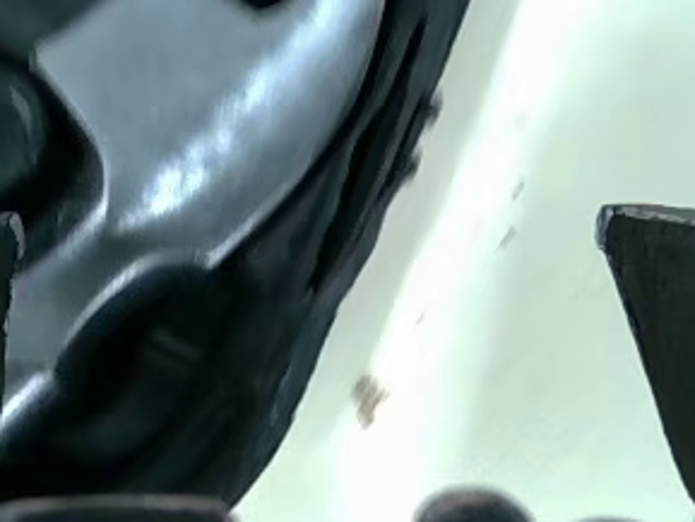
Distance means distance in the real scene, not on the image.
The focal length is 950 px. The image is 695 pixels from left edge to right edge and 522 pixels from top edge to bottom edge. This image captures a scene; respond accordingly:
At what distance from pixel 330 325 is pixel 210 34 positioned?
4.3 centimetres

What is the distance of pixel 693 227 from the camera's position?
9.0cm

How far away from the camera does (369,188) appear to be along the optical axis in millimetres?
136

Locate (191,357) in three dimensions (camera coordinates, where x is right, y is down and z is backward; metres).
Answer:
(-0.021, 0.013, -0.130)

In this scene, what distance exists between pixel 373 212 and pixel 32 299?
2.04 inches

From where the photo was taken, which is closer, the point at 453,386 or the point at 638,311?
the point at 638,311

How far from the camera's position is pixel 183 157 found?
0.117 m

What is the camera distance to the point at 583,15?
0.501 feet

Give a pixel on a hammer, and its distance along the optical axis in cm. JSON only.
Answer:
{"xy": [210, 123], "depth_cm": 11.7}

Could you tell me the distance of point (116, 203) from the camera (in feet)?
0.378

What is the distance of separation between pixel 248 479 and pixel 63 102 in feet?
0.173

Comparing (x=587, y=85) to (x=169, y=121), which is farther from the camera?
(x=587, y=85)

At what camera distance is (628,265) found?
4.13 inches

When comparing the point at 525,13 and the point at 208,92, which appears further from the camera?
the point at 525,13

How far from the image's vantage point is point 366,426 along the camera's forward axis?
13.8cm

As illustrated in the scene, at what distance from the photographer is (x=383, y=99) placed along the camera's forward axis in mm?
136

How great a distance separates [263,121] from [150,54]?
16 millimetres

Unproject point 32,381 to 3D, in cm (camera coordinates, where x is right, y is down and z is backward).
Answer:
(-3.7, 1.4, -11.0)
